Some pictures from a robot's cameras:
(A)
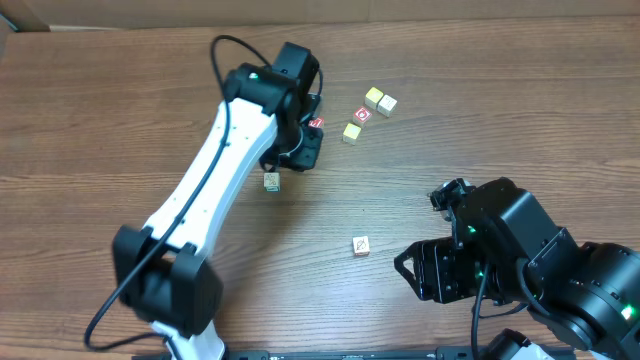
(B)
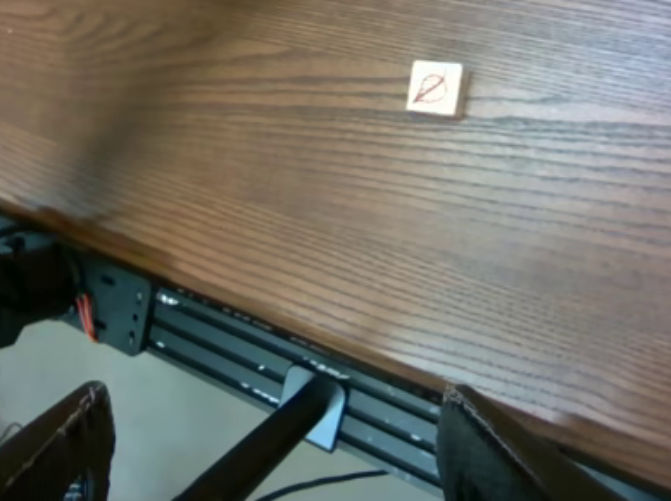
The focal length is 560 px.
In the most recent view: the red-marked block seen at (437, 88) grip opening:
3 cm
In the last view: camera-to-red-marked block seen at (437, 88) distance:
34 cm
